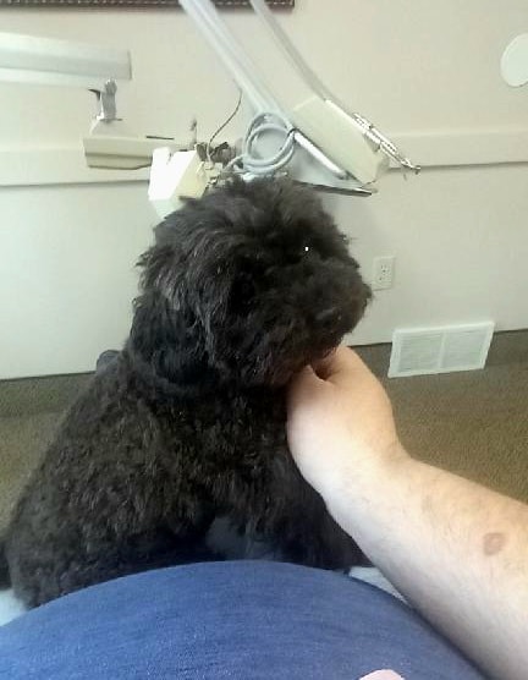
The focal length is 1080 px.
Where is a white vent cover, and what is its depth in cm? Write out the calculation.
Pixel: (440, 349)
Opposite edges: (391, 357), (490, 340)
Apparent size = sqrt((490 - 391)^2 + (357 - 340)^2) = 100 px
Actual size: about 35.0 cm
Depth = focal length * actual size / apparent size = 1080 * 35.0 / 100 = 378.0 cm
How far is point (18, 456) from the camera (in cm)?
335.1
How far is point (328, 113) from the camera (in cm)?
211.9
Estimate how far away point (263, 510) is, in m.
2.021
